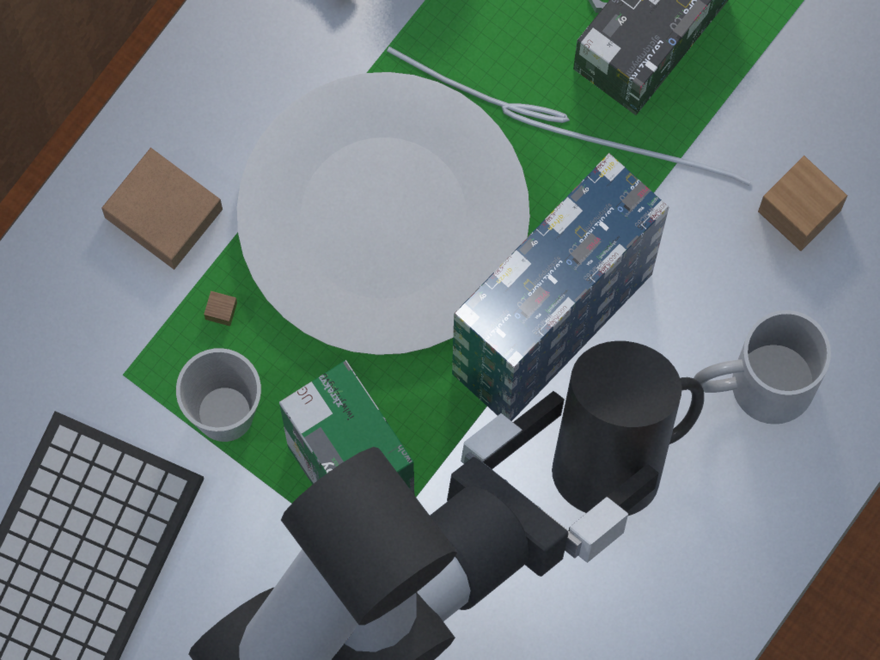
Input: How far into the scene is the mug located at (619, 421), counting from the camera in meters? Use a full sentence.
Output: In this image, the depth of the mug located at (619, 421) is roughly 2.63 metres.
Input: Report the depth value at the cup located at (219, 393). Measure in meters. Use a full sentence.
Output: The camera is separated from the cup located at (219, 393) by 2.78 metres.
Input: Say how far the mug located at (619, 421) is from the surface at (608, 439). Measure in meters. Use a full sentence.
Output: The straight-line distance between the mug located at (619, 421) and the surface at (608, 439) is 0.02 metres.
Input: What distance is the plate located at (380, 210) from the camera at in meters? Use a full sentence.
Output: From the look of it, the plate located at (380, 210) is 2.82 metres from the camera.
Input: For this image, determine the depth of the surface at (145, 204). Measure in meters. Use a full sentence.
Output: From where the picture was taken, the surface at (145, 204) is about 2.79 metres away.
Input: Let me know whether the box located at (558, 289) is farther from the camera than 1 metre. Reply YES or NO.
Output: YES
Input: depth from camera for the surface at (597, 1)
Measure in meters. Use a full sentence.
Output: Seen from the camera, the surface at (597, 1) lies at a depth of 2.85 metres.
